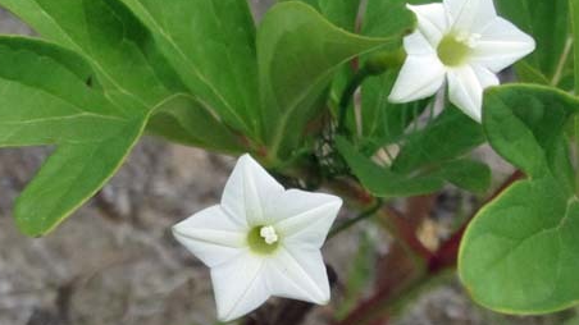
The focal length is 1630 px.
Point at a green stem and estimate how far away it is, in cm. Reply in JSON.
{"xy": [360, 77], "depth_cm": 28.0}
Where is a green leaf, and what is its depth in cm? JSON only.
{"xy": [300, 69], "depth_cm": 26.8}
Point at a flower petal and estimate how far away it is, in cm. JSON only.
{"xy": [212, 236], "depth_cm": 26.5}
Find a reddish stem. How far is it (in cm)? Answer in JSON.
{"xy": [388, 294], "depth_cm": 35.3}
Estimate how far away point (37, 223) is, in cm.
26.3
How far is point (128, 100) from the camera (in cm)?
28.2
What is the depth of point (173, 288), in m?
0.467
